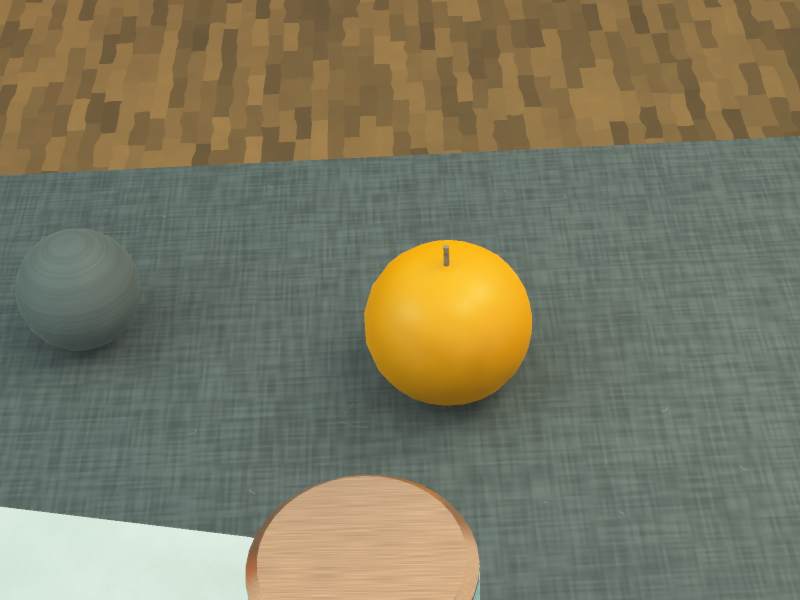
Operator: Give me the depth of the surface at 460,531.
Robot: 463 mm.
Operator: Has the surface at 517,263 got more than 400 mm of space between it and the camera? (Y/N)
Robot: Y.
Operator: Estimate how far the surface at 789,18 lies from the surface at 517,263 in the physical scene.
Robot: 1958 mm.
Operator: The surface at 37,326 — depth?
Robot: 661 mm.
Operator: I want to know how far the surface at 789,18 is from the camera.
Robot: 2521 mm.
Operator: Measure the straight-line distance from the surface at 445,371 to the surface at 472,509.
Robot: 59 mm.
